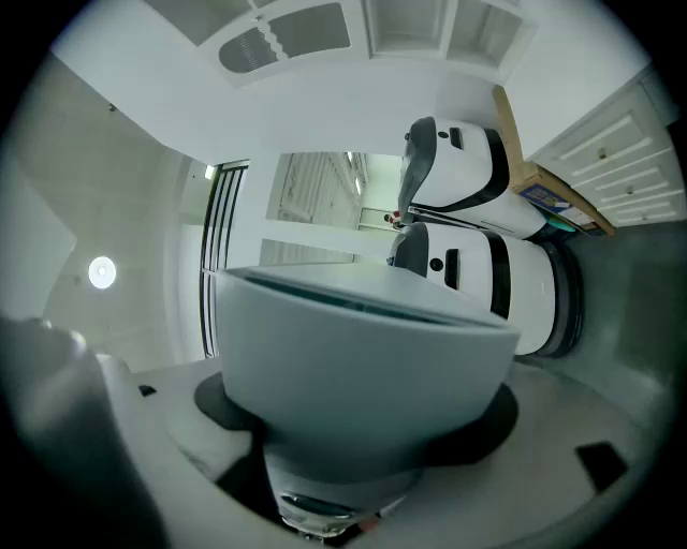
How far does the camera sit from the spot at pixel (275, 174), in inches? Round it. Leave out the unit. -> 65
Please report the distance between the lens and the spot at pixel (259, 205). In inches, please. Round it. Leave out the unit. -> 67
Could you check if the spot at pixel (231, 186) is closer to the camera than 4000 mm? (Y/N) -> Y
